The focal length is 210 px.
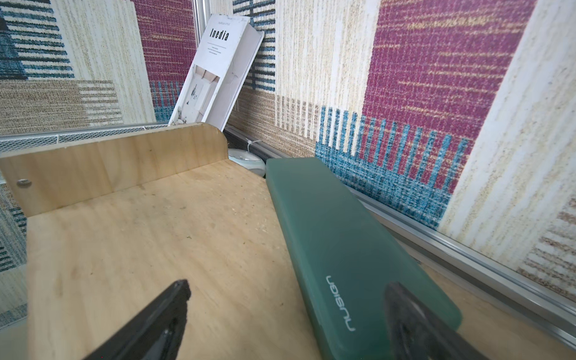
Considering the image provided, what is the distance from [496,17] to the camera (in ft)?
0.599

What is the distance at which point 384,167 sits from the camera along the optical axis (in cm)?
30.0

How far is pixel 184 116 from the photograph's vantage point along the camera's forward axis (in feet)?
1.547

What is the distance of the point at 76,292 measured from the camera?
12.7cm

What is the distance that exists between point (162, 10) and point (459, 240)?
2.435 feet

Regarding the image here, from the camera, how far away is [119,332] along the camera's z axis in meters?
0.066

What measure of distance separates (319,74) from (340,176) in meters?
0.161

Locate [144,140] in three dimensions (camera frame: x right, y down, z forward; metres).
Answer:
(-0.157, -0.040, 0.227)

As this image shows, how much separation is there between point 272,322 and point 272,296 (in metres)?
0.015

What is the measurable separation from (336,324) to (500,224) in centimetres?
23.8

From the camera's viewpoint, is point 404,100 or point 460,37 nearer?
point 460,37

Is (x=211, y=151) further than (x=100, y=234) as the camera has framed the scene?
Yes

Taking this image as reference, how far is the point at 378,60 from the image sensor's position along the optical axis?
0.263 m

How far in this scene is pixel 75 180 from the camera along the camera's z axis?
199 mm

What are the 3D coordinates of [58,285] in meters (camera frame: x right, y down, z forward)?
(-0.143, 0.061, 0.130)

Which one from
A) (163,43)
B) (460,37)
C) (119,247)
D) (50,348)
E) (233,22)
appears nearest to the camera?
(50,348)

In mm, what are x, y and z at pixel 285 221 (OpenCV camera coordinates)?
(-2, 31, 169)

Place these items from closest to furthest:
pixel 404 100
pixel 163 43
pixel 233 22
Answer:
pixel 404 100, pixel 233 22, pixel 163 43

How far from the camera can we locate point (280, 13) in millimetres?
361

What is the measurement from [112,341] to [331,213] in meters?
0.140

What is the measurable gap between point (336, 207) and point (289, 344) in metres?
0.098

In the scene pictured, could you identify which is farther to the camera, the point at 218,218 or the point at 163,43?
the point at 163,43

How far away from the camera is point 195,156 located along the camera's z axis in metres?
0.269
